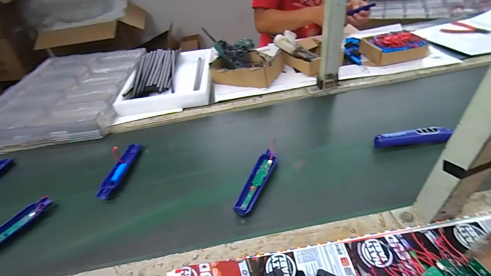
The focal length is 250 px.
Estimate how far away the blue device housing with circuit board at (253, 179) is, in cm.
50.9
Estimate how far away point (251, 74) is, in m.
0.822
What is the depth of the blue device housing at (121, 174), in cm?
58.6
